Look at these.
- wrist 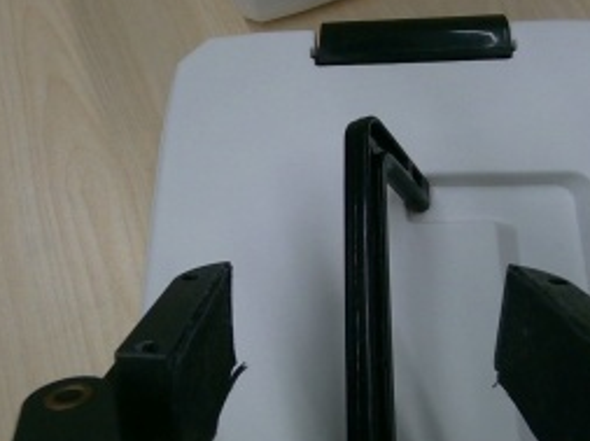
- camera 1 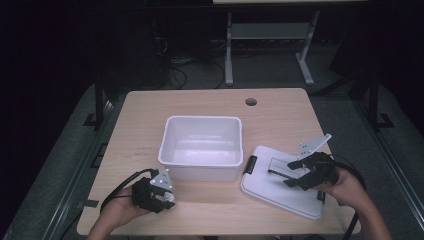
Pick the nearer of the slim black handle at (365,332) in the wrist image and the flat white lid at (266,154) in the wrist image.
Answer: slim black handle
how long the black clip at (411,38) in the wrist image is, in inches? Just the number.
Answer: 2.7
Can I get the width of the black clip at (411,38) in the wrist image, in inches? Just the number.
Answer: 0.6
